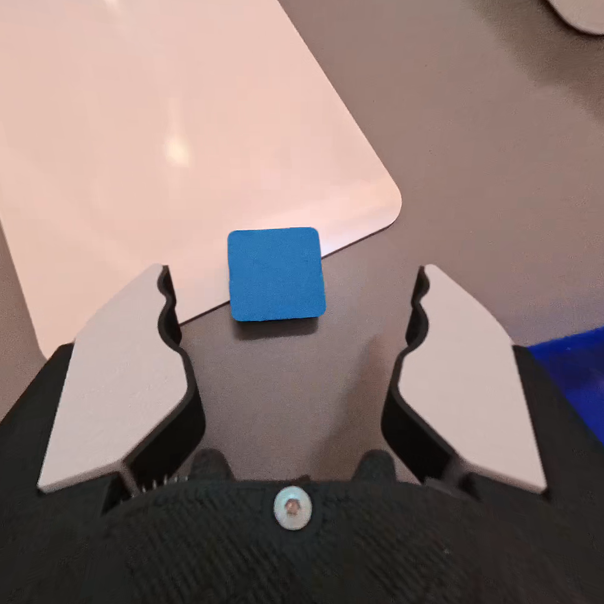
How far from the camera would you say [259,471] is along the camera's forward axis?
0.175m

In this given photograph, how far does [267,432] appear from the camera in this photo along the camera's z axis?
0.179 m

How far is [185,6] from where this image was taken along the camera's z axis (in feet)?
0.752

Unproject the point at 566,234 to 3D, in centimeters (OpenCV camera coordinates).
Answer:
(17.4, -4.5, 21.8)

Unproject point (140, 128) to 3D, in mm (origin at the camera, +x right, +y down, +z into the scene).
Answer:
(-107, -116, 206)

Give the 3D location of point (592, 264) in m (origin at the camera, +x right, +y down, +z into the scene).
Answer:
(0.186, -0.025, 0.215)

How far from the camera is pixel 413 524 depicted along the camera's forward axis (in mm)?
51

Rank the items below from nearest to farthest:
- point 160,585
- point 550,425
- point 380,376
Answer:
1. point 160,585
2. point 550,425
3. point 380,376

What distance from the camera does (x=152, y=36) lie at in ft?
0.727

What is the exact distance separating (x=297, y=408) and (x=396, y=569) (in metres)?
0.139

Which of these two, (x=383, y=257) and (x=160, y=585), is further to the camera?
(x=383, y=257)

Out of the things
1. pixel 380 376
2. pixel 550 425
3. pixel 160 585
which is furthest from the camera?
pixel 380 376

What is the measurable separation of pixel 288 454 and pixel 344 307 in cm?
8.5

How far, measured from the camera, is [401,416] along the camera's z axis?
72 mm

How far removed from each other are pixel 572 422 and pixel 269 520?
6.3 cm

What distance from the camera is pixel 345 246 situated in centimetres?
20.3

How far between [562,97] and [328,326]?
0.822 feet

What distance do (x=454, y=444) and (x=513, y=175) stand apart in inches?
8.95

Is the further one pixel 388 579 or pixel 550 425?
pixel 550 425

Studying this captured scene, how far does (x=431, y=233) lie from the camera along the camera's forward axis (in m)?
0.211

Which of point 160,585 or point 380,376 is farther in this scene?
point 380,376

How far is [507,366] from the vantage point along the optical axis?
82 mm

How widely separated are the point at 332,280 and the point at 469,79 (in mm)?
191
